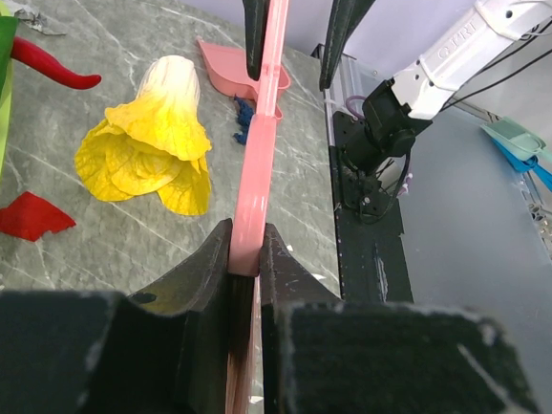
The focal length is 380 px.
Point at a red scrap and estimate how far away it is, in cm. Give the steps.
Position in the image: (31, 215)
Edge pixels: (26, 239), (44, 200)
Span in the image = sqrt((44 - 26)**2 + (239 - 200)**2) = 43 px
Real span ~ 4.4 cm
Depth = focal length * real span / span in the image = 380 * 4.4 / 43 = 38.9 cm
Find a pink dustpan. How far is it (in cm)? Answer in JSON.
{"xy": [225, 62], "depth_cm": 61.2}
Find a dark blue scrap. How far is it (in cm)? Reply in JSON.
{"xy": [244, 110], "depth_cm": 55.5}
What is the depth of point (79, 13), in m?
0.535
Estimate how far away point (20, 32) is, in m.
0.475
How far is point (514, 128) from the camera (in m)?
0.920
